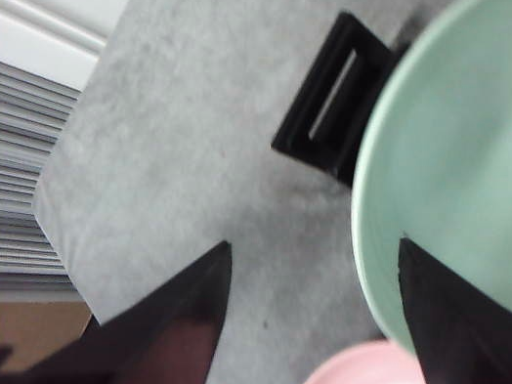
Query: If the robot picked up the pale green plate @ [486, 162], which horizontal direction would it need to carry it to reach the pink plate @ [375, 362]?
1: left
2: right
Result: 1: left
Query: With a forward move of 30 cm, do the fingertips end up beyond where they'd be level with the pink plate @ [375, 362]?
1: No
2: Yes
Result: 2: Yes
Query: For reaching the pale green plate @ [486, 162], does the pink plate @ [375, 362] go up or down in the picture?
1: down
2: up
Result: 2: up
